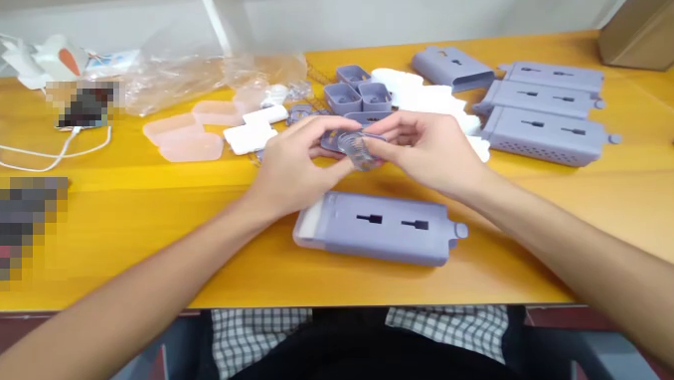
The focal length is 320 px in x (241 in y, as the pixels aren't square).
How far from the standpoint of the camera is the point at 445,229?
0.969ft

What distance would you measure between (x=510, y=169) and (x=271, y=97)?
13.39 inches

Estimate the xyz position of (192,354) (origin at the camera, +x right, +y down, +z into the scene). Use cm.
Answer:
(-20.4, 30.1, 46.5)

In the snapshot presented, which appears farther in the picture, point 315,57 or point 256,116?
point 315,57

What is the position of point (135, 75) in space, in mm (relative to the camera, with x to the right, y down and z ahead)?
(-366, -275, 517)

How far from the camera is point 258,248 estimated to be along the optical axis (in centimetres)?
32.5

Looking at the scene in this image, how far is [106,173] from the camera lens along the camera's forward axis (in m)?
0.404

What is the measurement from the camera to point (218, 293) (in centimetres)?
30.2

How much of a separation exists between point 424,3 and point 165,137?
31.66 inches

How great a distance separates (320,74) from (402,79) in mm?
145

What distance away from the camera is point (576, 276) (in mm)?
271

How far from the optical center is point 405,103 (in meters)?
0.438

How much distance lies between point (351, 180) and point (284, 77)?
254 mm

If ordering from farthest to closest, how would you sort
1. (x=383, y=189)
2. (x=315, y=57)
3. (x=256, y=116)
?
(x=315, y=57) > (x=256, y=116) > (x=383, y=189)

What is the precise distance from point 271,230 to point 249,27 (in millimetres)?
822

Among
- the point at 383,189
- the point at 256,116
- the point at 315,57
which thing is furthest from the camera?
the point at 315,57

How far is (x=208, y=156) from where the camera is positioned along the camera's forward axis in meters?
0.403

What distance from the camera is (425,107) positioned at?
0.434 metres

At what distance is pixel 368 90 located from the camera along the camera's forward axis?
477 mm

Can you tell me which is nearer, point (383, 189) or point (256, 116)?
point (383, 189)

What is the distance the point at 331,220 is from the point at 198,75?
426 mm

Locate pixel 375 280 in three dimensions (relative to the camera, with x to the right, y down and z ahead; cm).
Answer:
(3.3, 10.6, 30.7)

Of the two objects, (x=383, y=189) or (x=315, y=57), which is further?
(x=315, y=57)
